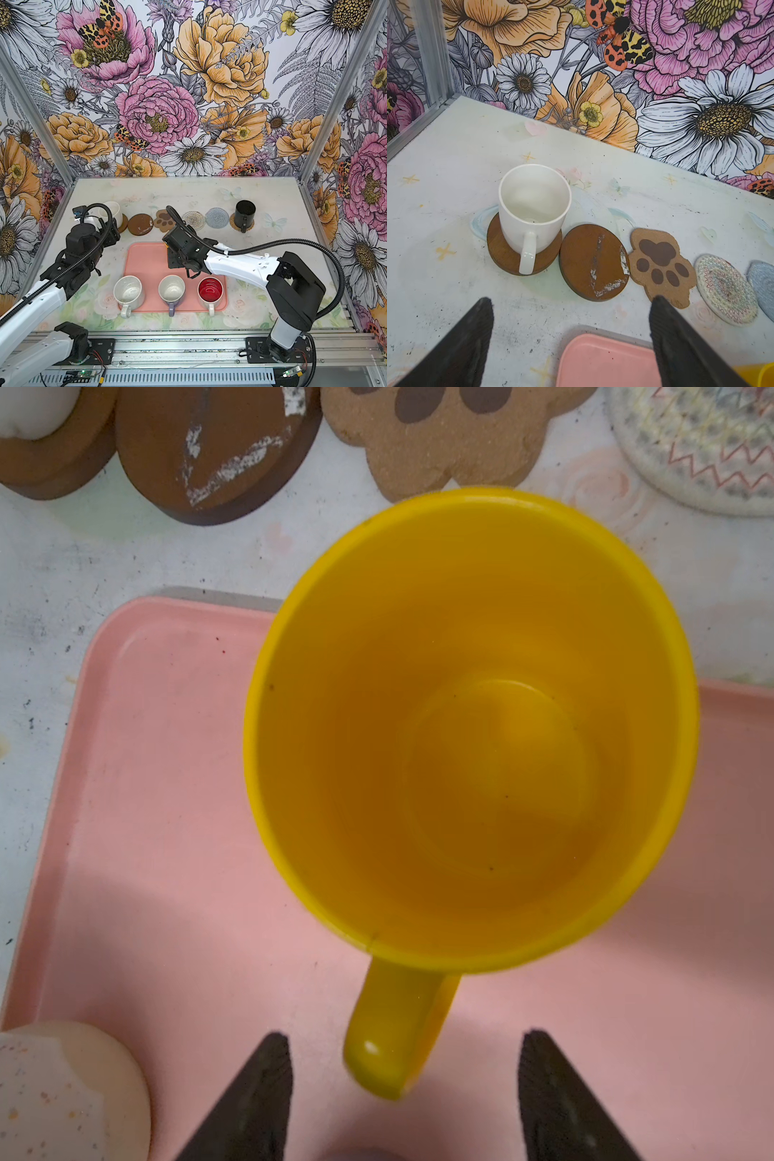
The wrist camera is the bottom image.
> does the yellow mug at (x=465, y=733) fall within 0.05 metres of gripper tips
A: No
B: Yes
A
